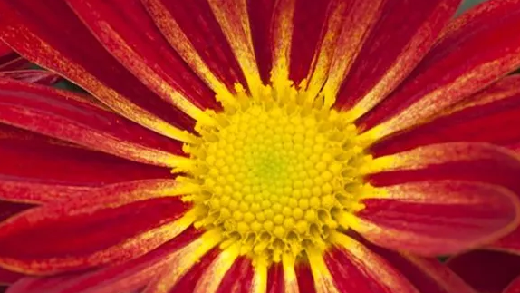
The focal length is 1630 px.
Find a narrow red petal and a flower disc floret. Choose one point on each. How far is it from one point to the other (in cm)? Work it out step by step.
Narrow red petal: pixel (19, 162), depth ≈ 14.1 cm
Flower disc floret: pixel (275, 173), depth ≈ 15.0 cm
Gap across the image ≈ 2.2 cm
Depth gap = 15.0 - 14.1 = 0.9 cm
Straight-line distance = √(gap across the image² + depth gap²) = √(2.2² + 0.9²) = 2.4 cm
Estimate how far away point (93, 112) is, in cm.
14.5
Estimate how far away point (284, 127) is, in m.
0.152
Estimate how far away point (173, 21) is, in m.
0.145
